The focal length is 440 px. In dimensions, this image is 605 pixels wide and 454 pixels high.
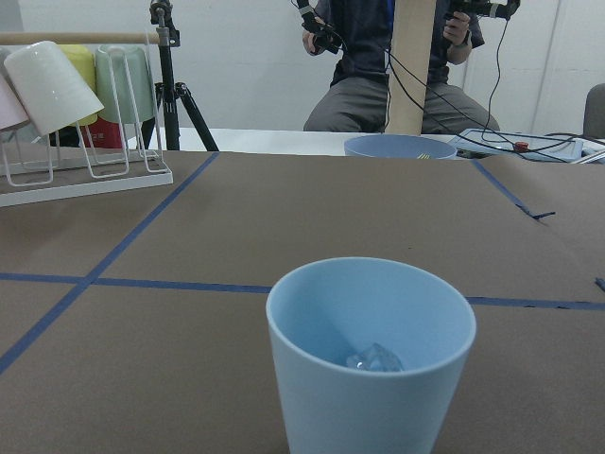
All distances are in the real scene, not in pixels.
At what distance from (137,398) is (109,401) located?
15 millimetres

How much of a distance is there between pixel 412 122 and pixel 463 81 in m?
1.41

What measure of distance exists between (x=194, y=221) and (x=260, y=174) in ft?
0.56

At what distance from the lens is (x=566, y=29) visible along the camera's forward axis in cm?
230.5

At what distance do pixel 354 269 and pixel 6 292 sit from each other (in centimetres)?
27.4

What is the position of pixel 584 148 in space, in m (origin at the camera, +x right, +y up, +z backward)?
(0.707, 0.204, -1.100)

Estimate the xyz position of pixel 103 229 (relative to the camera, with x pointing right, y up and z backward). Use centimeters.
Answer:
(-19.5, 0.0, -43.0)

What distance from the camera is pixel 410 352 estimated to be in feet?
0.65

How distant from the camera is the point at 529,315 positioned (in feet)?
1.01

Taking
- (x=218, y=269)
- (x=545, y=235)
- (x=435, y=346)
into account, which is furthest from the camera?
(x=545, y=235)

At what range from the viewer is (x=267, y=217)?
1.518ft

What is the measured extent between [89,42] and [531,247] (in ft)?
1.73

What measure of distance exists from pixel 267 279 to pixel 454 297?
0.19 metres

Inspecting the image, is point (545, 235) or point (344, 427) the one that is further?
point (545, 235)

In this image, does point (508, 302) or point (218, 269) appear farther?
point (218, 269)

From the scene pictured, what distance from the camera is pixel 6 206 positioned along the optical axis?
1.576ft

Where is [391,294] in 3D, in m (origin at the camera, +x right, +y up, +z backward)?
(0.040, -0.029, -0.199)

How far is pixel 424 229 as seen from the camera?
1.444 feet

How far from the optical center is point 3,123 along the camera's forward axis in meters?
0.44

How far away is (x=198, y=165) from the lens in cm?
63.1

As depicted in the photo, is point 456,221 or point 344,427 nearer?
point 344,427

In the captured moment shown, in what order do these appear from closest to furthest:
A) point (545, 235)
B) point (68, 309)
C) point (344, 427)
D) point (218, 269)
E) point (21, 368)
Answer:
1. point (344, 427)
2. point (21, 368)
3. point (68, 309)
4. point (218, 269)
5. point (545, 235)

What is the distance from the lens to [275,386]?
243mm
